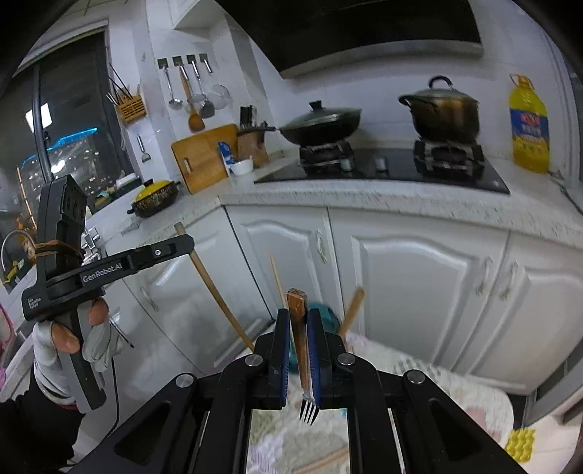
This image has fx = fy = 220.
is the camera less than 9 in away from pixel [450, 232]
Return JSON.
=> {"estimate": false}
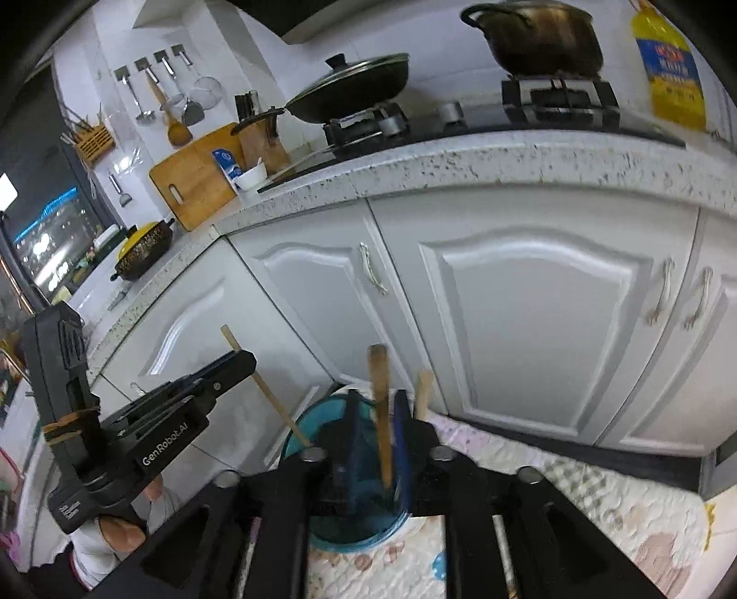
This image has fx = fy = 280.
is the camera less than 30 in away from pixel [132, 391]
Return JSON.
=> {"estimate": true}
